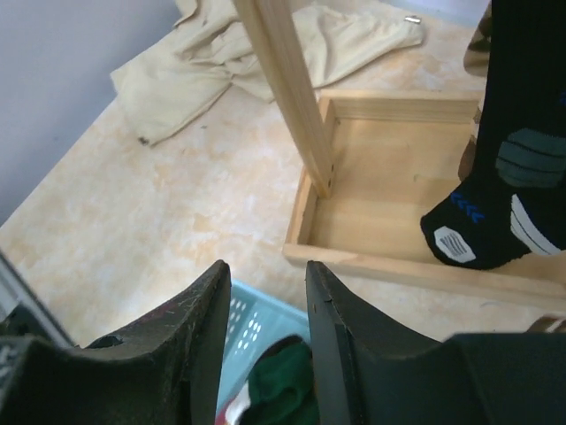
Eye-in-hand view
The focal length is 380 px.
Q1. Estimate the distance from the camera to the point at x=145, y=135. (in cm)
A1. Looks like 61.9 centimetres.

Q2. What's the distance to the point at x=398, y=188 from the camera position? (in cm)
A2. It's 48.7 centimetres away.

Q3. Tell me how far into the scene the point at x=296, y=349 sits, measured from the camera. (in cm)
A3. 37.6 centimetres or so.

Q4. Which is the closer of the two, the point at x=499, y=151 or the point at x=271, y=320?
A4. Closer: the point at x=499, y=151

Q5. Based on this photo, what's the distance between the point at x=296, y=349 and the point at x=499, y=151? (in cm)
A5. Approximately 25.0 centimetres.

